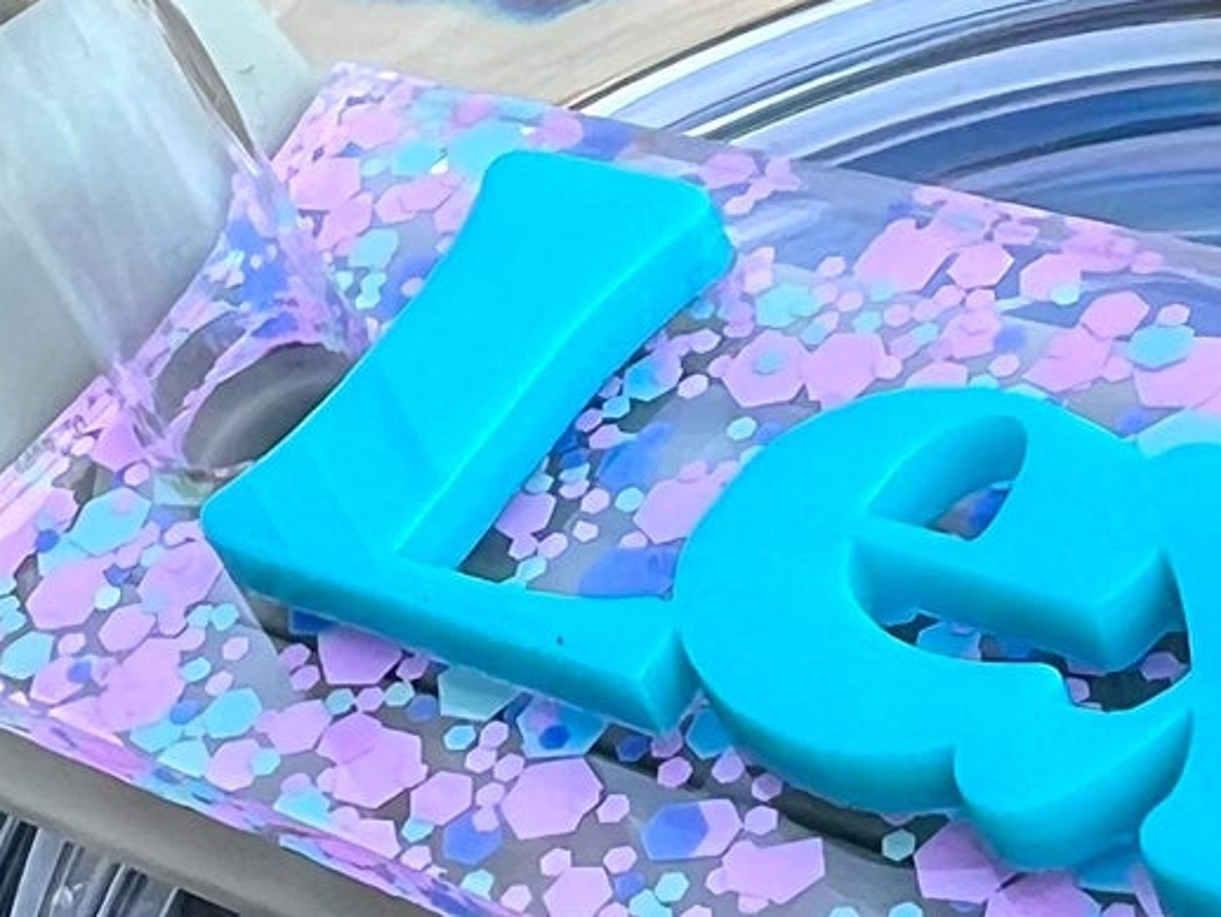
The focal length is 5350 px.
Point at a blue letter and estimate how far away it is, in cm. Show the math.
Location: (484, 432)
Edge pixels: (390, 637), (616, 161)
Size in pixels = √((616 − 390)² + (637 − 161)²) = 527 px
Physical size ≈ 1.9 cm
Depth = focal length × physical size ÷ size in pixels = 5350 × 1.9 ÷ 527 = 19.3 cm
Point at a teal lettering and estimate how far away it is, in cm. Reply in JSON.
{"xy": [1149, 574], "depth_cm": 18.2}
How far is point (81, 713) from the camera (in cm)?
19.3
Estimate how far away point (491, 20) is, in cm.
23.2
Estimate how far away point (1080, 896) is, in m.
0.178
